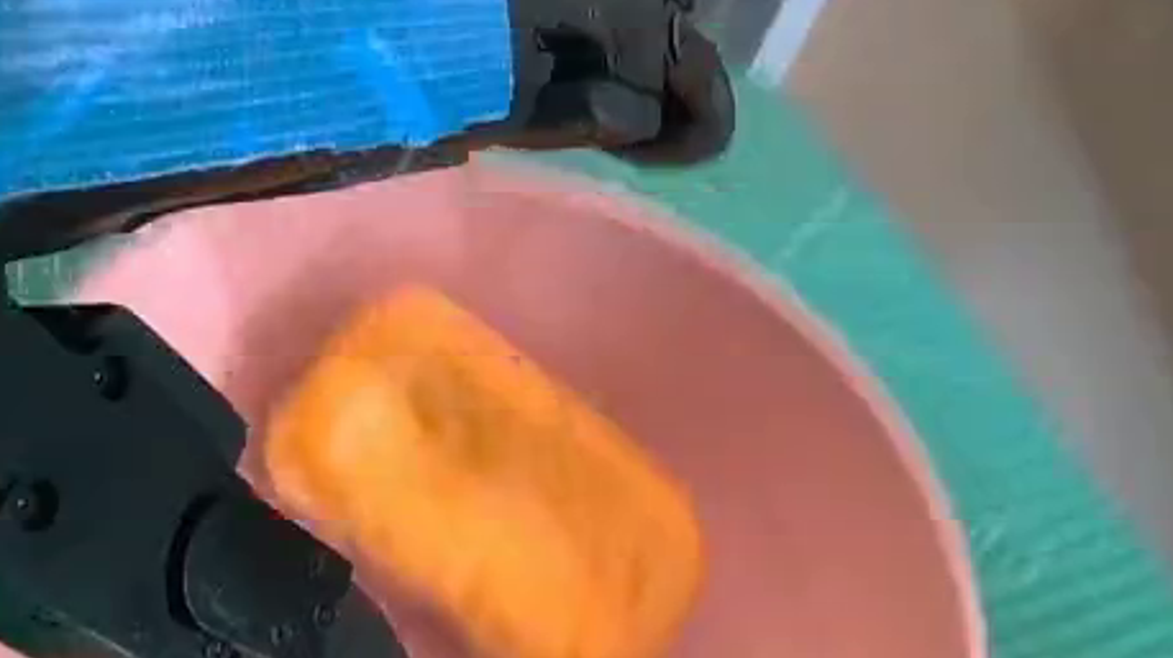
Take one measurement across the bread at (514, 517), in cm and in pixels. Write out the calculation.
Physical span: about 11.5 cm
Opposite edges: (311, 362), (675, 641)
Span in the image = sqrt((675 - 311)^2 + (641 - 362)^2) = 459 px
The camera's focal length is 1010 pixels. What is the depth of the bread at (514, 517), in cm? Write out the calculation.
Distance from the camera = focal length * physical span / span in the image = 1010 * 11.5 / 459 = 25.3 cm
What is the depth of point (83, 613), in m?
0.079
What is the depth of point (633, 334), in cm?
28.6
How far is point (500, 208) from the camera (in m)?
0.275
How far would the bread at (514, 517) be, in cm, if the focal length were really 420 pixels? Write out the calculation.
Distance from the camera = focal length * physical span / span in the image = 420 * 11.5 / 459 = 10.5 cm
